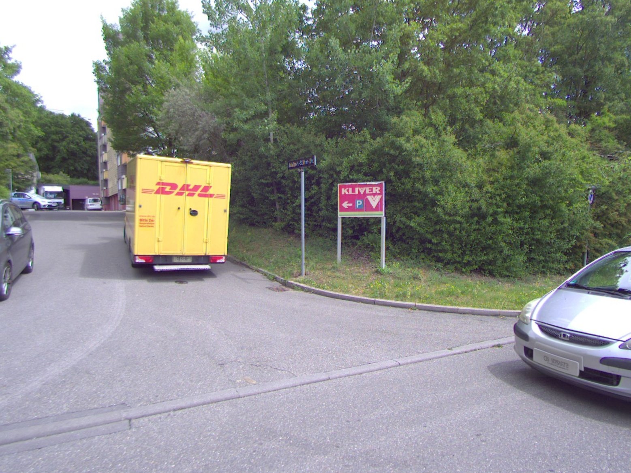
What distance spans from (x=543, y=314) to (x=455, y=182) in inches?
252

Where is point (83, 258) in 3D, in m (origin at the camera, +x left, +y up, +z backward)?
(6.28, -0.56, -10.58)

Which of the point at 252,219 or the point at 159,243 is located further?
the point at 252,219

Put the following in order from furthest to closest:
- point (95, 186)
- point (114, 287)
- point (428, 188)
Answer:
point (95, 186)
point (428, 188)
point (114, 287)

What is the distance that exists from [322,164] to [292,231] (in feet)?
10.0

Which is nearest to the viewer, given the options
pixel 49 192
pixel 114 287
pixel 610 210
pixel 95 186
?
pixel 114 287

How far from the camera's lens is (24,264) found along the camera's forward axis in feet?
27.9

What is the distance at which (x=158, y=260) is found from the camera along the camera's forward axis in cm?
858

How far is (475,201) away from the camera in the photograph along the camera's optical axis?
987 centimetres

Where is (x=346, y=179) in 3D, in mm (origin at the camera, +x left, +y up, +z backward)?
(-875, 1549, -11345)

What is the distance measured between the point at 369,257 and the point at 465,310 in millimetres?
3390

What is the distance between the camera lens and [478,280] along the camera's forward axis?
984 cm

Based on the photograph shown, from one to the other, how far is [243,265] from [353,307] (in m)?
4.58

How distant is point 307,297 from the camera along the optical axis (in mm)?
8125

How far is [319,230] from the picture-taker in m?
12.3

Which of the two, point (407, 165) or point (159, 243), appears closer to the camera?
point (159, 243)

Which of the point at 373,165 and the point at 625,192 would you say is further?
the point at 625,192

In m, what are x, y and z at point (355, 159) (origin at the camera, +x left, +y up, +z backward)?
(-1.05, 1.95, -10.60)

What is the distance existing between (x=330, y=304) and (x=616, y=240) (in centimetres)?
1197

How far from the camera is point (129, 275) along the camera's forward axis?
879 cm

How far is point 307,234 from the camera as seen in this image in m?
12.6

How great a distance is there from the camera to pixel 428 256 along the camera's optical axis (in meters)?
10.6

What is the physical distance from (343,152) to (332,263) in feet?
10.1
